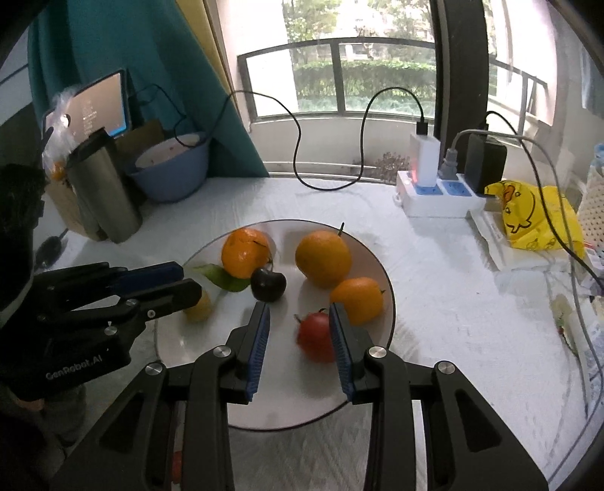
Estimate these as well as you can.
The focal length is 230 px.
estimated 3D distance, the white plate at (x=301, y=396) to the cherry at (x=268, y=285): 3.2 inches
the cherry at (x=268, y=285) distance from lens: 6.6 inches
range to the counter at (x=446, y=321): 5.7 inches
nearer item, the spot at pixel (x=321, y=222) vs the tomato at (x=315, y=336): the tomato at (x=315, y=336)
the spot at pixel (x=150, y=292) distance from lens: 4.5 inches
